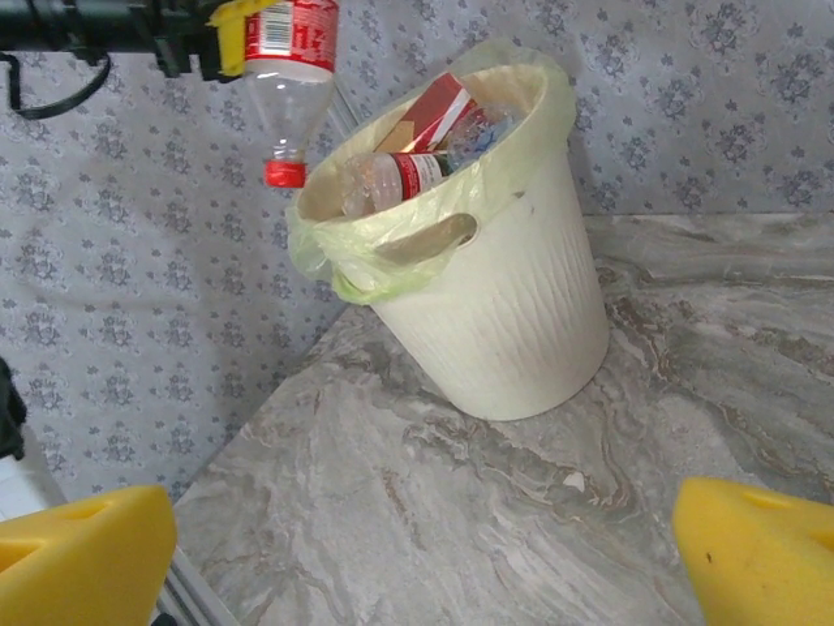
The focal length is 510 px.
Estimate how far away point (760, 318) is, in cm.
51.4
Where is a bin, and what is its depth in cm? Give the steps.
Position in the image: (504, 329)
Endpoints: (333, 270), (584, 230)
Size in pixels = √((584 - 333)² + (270 - 230)²) = 254 px
True size ≈ 23.6 cm
Distance = focal length · true size / size in pixels = 510 · 23.6 / 254 = 47.4 cm
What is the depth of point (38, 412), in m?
0.665
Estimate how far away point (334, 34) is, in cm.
34.6
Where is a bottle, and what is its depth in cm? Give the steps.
Position in the image: (291, 38)
Endpoints: (249, 90), (331, 95)
Size in pixels = √((331 - 249)² + (95 - 90)²) = 82 px
True size ≈ 5.5 cm
Distance = focal length · true size / size in pixels = 510 · 5.5 / 82 = 34.2 cm
